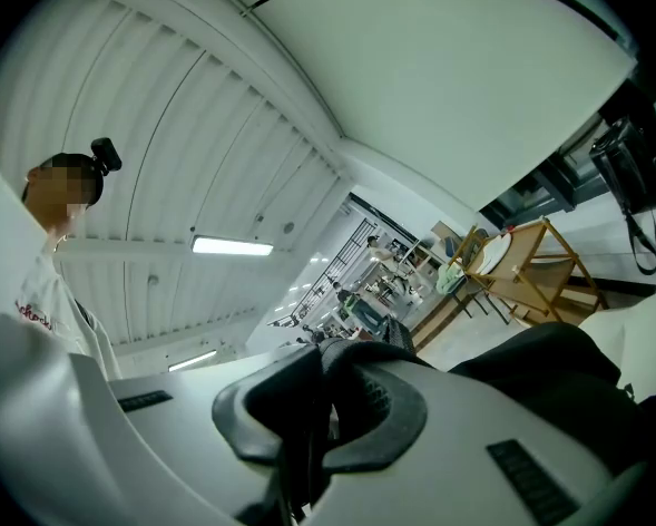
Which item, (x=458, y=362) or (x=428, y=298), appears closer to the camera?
(x=458, y=362)

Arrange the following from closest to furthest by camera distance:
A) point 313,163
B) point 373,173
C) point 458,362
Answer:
point 458,362 → point 373,173 → point 313,163

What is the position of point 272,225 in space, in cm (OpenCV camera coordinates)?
(-92.4, -62.1, 268.0)

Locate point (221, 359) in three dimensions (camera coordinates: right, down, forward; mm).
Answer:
(-3172, 2888, 4109)

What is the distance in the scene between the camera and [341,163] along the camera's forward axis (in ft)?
8.13

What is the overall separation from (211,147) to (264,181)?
32.13 inches

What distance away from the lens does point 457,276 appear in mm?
1566

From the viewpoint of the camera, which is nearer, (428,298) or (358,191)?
(428,298)

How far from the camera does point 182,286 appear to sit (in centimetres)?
195.9

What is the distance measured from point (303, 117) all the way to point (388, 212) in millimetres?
2717

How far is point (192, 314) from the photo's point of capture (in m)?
2.45

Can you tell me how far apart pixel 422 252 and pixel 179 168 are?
146.31 inches

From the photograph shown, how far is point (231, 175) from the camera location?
159.0 cm

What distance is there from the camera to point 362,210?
17.261ft

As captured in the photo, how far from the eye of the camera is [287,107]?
1.28 meters

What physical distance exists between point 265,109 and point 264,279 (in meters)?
3.05

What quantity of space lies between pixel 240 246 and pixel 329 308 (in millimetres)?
3686

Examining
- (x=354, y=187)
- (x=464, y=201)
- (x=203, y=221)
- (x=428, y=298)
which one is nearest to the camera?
(x=464, y=201)

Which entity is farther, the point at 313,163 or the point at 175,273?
the point at 313,163

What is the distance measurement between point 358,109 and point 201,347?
5290mm

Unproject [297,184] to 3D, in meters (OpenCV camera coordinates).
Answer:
(-0.466, -1.227, 2.460)

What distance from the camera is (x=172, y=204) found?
126.7cm

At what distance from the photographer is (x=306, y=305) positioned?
16.970 ft
